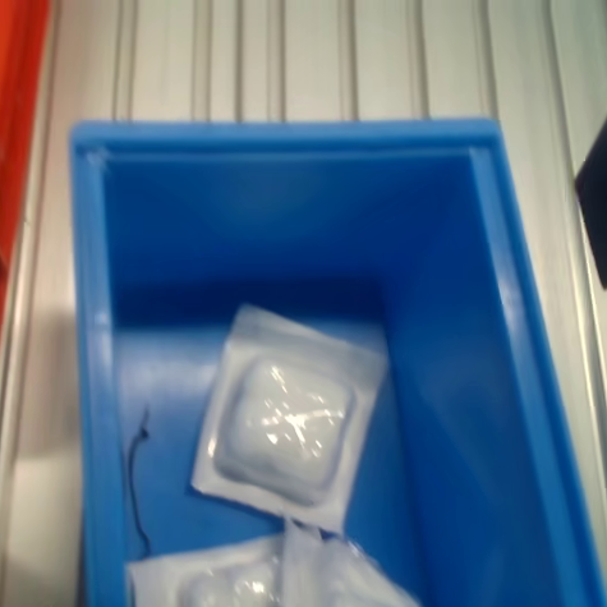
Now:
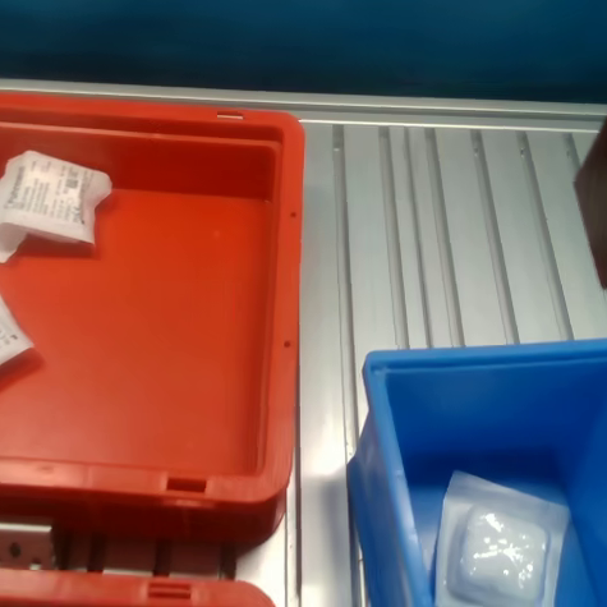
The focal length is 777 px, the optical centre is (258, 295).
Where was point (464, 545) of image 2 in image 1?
[238, 407]
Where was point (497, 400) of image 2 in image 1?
[294, 210]
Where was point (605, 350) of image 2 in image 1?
[447, 138]
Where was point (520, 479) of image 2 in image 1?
[333, 318]
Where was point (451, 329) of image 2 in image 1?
[270, 112]
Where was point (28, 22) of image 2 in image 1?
out of view
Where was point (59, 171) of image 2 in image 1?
out of view
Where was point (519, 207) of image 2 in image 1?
out of view
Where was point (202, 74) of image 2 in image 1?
out of view
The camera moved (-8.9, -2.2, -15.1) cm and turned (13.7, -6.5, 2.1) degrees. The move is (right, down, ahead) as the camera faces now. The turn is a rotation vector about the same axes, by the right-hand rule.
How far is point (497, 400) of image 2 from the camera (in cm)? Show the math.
Same point in image 1: (294, 210)
Lens distortion: small
Corrected for the turn = (294, 210) rotated by (-13.7, 6.5, -2.1) degrees = (384, 394)
Disparity in x = 384 - 497 = -113 px
Pixels from centre = 384 - 258 = 126 px
Depth = (focal length * move right - pixels from centre * move ahead) / disparity = (777 * (-8.9) - 126 * (-15.1)) / (-113) = (-6915.3 - (-1902.6)) / (-113) = -5012.7 / (-113) = 44.4 cm
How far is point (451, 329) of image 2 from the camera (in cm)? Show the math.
Same point in image 1: (270, 112)
Lens distortion: small
Corrected for the turn = (270, 112) rotated by (-13.7, 6.5, -2.1) degrees = (354, 299)
Disparity in x = 354 - 451 = -97 px
Pixels from centre = 354 - 258 = 96 px
Depth = (focal length * move right - pixels from centre * move ahead) / disparity = (777 * (-8.9) - 96 * (-15.1)) / (-97) = (-6915.3 - (-1449.6)) / (-97) = -5465.7 / (-97) = 56.3 cm
